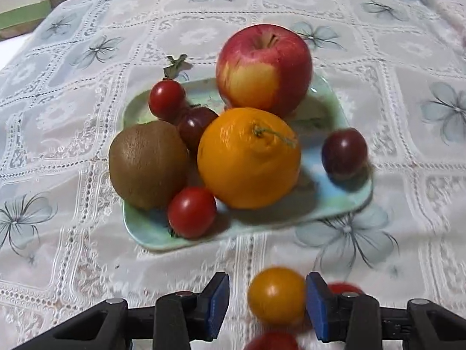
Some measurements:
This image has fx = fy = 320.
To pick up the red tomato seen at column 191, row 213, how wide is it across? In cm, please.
3.5 centimeters wide.
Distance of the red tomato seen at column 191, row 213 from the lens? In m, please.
Roughly 0.201 meters from the viewpoint.
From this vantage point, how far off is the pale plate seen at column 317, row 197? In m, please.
Maybe 0.241 meters.
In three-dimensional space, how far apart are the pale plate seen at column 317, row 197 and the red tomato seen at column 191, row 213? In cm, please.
I get 9.6 centimeters.
